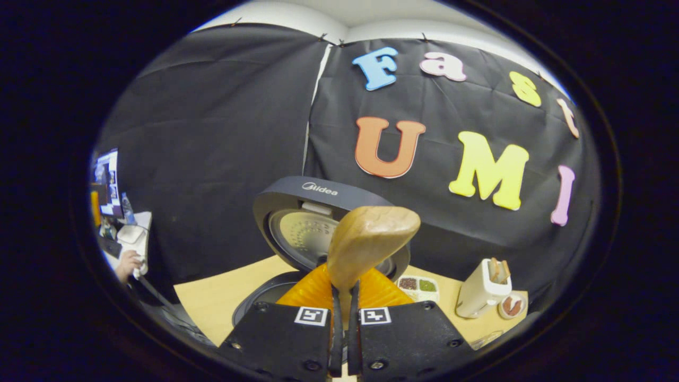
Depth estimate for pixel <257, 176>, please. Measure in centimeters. Roughly 84.0 cm from the viewpoint.
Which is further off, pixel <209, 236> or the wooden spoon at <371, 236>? Pixel <209, 236>.
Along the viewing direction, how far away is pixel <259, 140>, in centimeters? Roughly 76.9 cm from the viewpoint.
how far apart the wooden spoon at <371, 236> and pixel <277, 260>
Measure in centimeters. Roughly 57.8 cm.
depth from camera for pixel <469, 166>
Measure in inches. Its depth is about 21.6 in.
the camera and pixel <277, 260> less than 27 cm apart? No
